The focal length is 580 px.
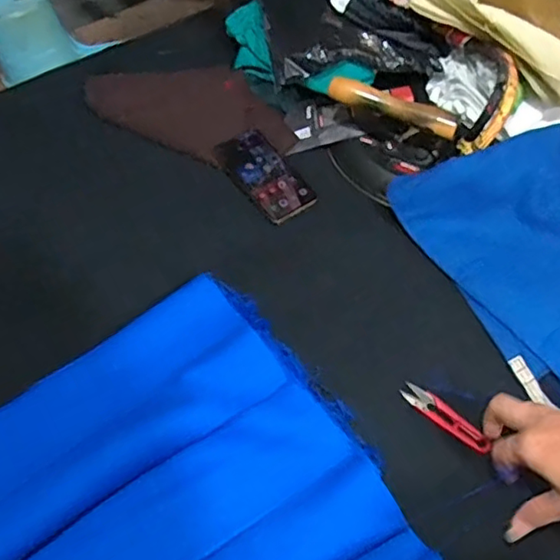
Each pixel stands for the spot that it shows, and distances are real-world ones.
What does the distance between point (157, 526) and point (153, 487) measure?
38 mm

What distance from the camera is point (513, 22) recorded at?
69.7 centimetres

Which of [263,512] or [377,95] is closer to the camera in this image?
[263,512]

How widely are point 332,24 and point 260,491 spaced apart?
62.3cm

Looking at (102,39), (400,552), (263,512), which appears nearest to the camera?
(400,552)

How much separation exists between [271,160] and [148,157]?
8.07 inches

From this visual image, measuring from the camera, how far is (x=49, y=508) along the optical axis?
569mm

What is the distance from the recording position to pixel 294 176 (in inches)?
31.73

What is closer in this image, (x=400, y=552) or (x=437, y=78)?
(x=400, y=552)

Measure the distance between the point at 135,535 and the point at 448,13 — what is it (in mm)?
719

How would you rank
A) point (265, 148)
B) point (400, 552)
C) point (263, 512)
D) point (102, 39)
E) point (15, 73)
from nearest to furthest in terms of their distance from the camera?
point (400, 552)
point (263, 512)
point (265, 148)
point (15, 73)
point (102, 39)

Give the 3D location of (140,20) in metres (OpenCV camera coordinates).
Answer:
(-0.261, -0.485, 1.088)

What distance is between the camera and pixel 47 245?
3.022 feet

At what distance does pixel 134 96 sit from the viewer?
914 millimetres

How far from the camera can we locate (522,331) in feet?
2.146

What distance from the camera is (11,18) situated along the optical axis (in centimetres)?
91.2

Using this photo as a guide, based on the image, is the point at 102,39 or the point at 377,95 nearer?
the point at 377,95

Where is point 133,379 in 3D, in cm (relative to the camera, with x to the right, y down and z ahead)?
(-16.1, 10.9, 63.8)

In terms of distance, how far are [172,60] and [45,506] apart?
2.389 ft

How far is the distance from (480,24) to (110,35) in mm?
692

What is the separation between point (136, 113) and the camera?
2.975 ft

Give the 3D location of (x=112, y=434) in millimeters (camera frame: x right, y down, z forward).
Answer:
(-176, 163, 613)

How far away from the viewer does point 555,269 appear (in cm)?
68.9
